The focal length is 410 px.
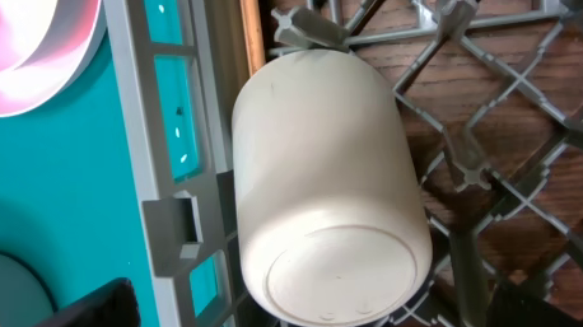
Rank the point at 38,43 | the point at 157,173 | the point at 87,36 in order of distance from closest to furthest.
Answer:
the point at 157,173 → the point at 38,43 → the point at 87,36

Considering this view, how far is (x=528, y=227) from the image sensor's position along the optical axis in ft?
0.657

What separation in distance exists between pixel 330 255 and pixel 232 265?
0.089 metres

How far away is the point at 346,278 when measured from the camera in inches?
4.67

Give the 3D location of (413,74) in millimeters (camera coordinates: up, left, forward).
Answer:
(45, -61, 203)

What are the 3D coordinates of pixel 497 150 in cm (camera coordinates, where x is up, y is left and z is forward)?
(0.6, -10.1, 19.8)

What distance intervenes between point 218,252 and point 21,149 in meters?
0.197

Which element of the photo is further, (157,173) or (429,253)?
(157,173)

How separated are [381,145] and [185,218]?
85 millimetres

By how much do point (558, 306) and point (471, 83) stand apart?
0.400 feet

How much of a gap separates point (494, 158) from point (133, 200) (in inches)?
8.56

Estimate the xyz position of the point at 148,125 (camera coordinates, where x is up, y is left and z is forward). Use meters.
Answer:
(0.013, 0.049, 0.143)

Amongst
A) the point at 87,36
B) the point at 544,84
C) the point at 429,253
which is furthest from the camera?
the point at 87,36

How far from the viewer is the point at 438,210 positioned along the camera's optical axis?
0.212 meters

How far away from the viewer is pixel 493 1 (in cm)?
18.2

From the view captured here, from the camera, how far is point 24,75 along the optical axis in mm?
266

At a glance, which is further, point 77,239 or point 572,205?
point 77,239

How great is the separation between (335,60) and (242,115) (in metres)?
0.042

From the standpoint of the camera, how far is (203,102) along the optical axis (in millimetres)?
179

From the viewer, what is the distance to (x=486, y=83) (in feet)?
0.634

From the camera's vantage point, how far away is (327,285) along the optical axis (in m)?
0.120

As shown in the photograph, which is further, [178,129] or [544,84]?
[178,129]

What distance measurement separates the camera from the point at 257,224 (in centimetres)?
11.9
